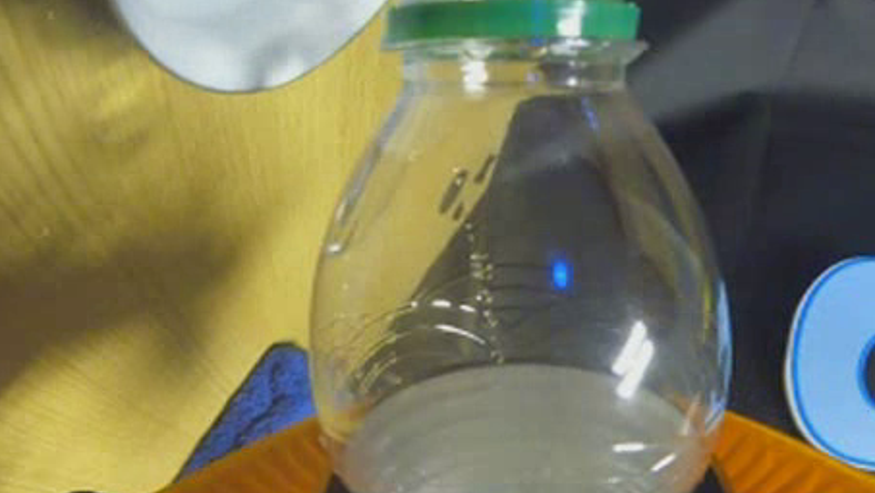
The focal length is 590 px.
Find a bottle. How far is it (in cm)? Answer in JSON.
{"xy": [514, 277], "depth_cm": 7.9}
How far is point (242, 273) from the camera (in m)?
0.217
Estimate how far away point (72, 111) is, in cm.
10.0
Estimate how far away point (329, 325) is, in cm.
8.8
